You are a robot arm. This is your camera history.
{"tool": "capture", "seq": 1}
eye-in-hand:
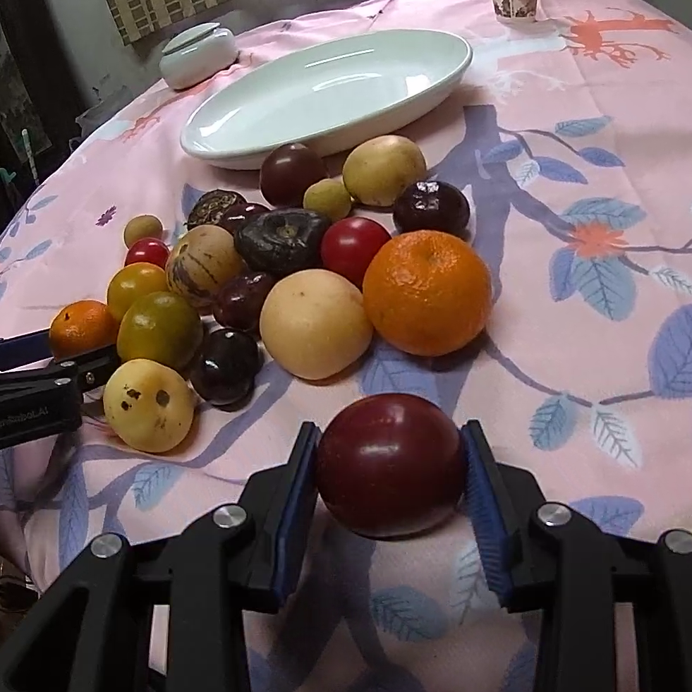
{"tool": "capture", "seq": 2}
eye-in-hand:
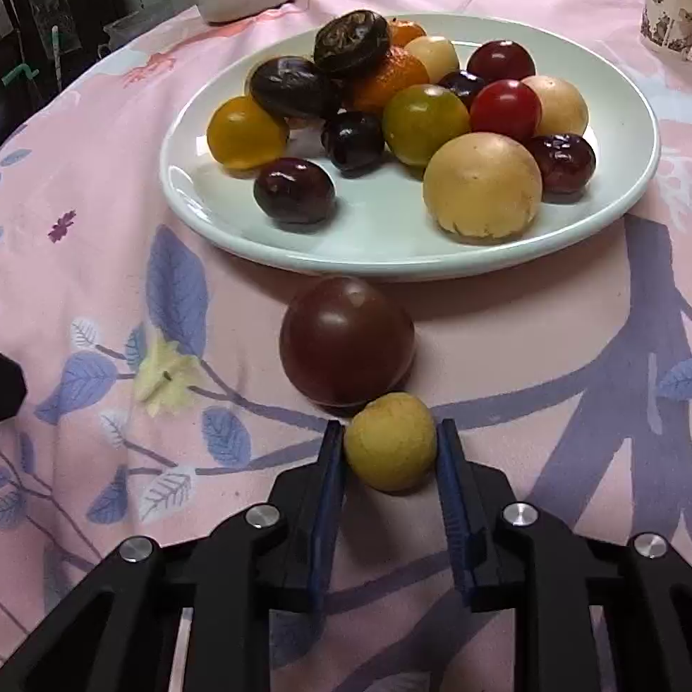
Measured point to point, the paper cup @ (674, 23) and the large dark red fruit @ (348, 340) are 16.0 inches apart.
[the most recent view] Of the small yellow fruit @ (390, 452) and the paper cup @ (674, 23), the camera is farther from the paper cup.
